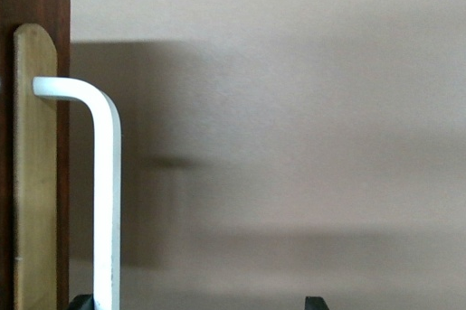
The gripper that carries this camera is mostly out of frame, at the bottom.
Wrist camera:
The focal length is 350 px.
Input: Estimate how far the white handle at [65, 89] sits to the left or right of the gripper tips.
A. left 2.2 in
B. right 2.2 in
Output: A
